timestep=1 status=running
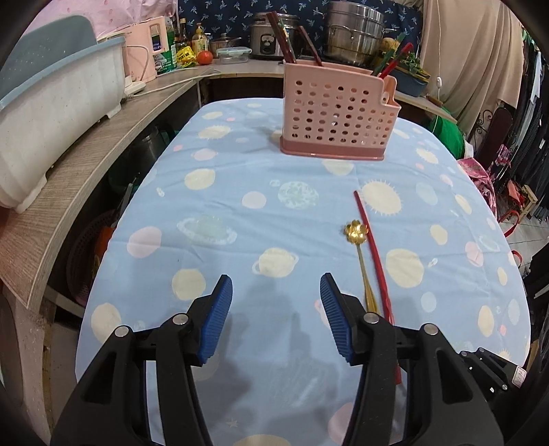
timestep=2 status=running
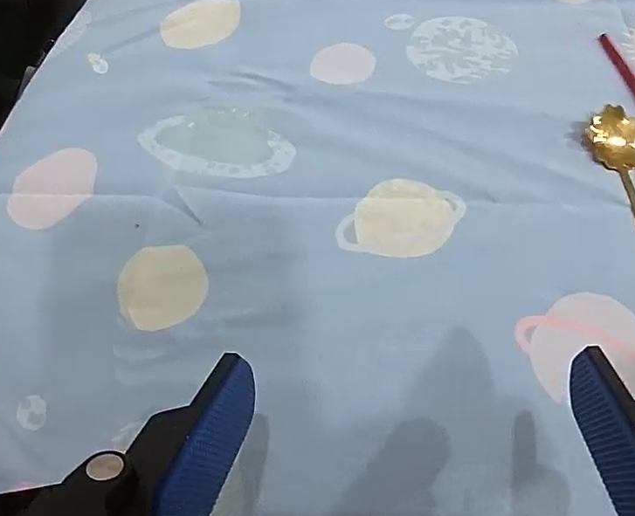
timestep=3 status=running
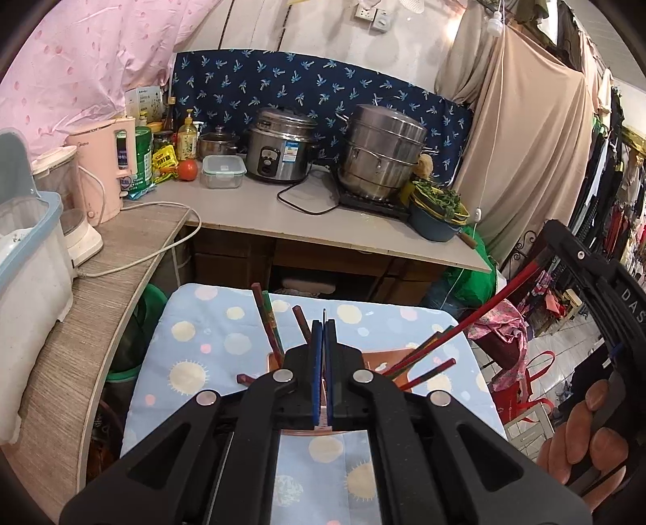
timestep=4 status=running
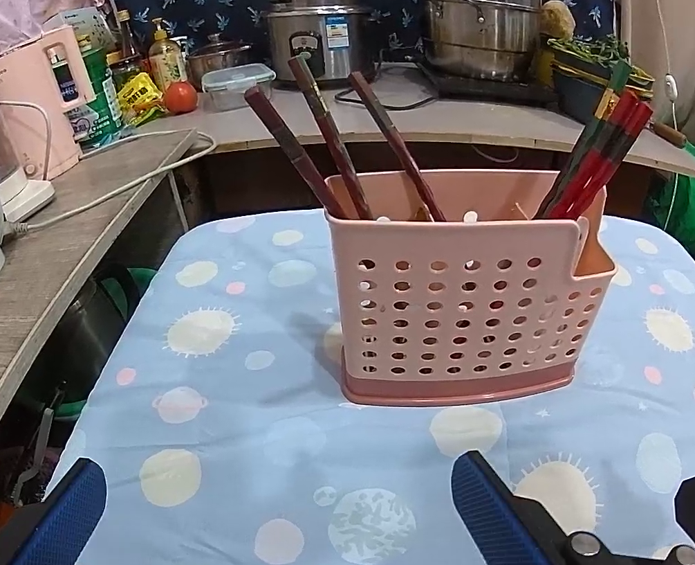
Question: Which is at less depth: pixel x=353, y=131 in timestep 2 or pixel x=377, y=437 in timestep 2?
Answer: pixel x=377, y=437 in timestep 2

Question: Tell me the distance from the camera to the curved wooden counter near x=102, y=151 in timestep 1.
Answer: about 8.8 in

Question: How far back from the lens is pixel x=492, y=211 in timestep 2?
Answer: about 7.2 in

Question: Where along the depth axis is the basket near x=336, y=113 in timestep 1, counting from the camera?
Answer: about 10.4 in

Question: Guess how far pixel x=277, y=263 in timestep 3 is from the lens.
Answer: about 32.2 in

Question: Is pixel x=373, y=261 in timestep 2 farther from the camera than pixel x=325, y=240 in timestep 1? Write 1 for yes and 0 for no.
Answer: 0

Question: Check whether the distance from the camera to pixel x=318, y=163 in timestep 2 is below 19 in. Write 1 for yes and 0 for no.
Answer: 1

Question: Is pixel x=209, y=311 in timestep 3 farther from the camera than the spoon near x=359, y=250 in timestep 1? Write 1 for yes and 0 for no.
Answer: 1

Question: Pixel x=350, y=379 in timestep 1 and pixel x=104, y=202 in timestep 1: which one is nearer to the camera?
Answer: pixel x=350, y=379 in timestep 1

